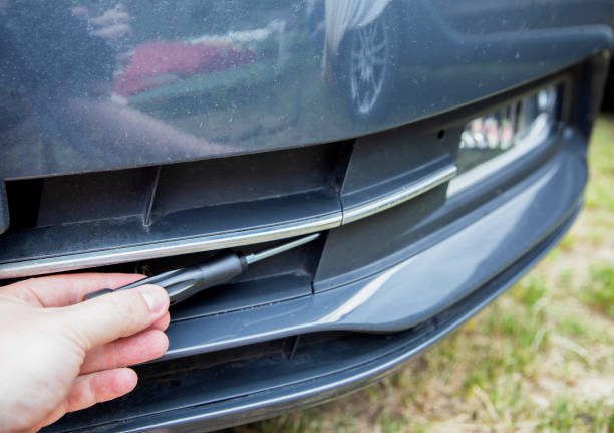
Question: What's the depth to the screwdriver at (207,273)?
Options: 34.0 centimetres | 66.9 centimetres
Answer: 66.9 centimetres

Question: how far away is the point at (146,19) from the camera in this shot
Options: 14.9 centimetres | 59.4 centimetres | 29.7 centimetres
Answer: 59.4 centimetres

Question: Which lies at a shorter distance from the camera: the point at (498,68) or the point at (350,8)?
Options: the point at (498,68) | the point at (350,8)
Answer: the point at (350,8)

